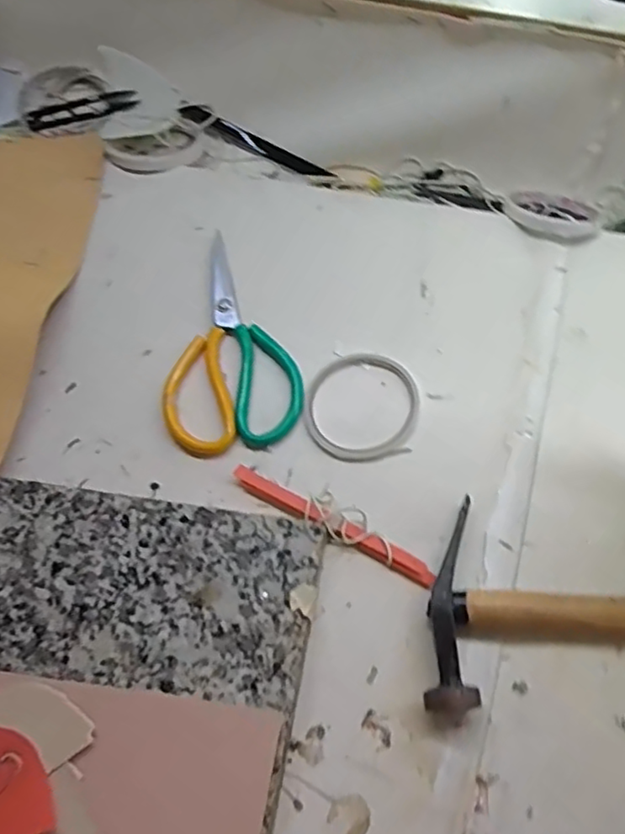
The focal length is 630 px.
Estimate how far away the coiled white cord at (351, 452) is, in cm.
48.9
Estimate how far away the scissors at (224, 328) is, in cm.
50.5
